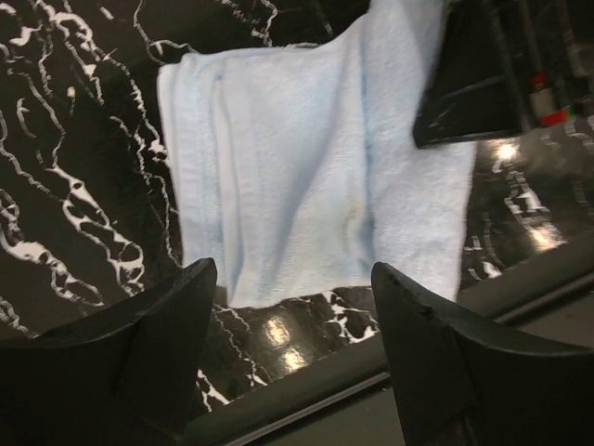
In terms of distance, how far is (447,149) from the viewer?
208 millimetres

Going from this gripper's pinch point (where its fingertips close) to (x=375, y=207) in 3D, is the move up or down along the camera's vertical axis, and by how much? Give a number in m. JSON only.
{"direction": "up", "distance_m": 0.031}

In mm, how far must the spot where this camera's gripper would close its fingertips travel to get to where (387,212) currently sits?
100

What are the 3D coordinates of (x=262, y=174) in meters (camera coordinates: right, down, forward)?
(-0.025, -0.036, 0.249)

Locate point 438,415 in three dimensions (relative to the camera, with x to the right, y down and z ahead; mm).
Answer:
(33, 44, 84)

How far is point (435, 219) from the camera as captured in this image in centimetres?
21.8

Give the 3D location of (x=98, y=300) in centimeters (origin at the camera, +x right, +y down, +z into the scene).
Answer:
(-15.2, 5.6, 27.3)

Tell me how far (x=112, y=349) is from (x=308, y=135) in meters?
0.199

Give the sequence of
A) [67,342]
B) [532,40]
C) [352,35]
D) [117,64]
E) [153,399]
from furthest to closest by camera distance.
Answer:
[117,64], [352,35], [532,40], [153,399], [67,342]

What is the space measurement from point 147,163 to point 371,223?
0.164 metres

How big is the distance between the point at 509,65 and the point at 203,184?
0.189 metres

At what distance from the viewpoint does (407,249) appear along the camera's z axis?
223 mm

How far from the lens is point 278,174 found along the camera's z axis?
24.9 cm

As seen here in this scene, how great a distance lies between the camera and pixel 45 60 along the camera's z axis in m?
0.251

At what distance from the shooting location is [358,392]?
0.278 meters

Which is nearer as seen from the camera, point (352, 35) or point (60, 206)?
point (352, 35)

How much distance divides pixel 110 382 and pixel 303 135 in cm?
20.2

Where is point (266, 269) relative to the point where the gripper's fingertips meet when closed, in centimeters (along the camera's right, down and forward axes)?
(-2.0, 1.1, 10.2)

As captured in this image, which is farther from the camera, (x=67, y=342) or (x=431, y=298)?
(x=431, y=298)

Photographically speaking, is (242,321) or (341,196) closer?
(341,196)

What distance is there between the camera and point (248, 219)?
25.2 cm

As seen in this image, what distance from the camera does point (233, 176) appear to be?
0.820ft

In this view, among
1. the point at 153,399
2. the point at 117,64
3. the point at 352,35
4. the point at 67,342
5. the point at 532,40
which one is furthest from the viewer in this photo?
the point at 117,64

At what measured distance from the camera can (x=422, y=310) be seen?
0.313 ft

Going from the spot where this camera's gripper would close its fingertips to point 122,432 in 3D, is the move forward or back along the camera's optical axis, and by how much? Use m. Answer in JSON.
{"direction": "back", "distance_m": 0.074}

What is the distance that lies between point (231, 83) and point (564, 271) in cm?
27.3

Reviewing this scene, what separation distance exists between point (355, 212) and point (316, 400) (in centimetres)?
15.3
